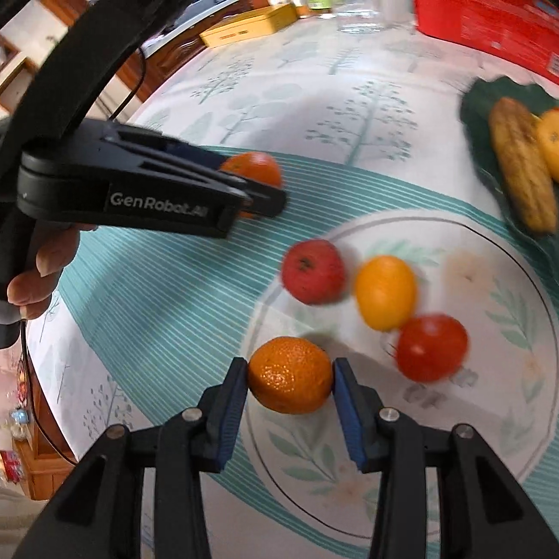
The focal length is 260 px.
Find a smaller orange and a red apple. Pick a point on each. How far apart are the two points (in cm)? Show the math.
Smaller orange: at (290, 374), depth ≈ 10.6 cm
Red apple: at (314, 271), depth ≈ 12.2 cm
Offset in the image plane ≈ 4.5 cm
Depth offset = 12.2 - 10.6 = 1.6 cm
Total distance = sqrt(offset in the image plane^2 + depth offset^2) = sqrt(4.5^2 + 1.6^2) = 4.8 cm
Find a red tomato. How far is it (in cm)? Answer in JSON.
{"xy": [432, 348], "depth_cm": 9.6}
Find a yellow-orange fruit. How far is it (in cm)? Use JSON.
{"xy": [385, 291], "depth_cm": 10.9}
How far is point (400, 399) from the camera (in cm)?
11.8
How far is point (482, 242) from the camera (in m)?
0.123
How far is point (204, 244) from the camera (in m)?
0.182
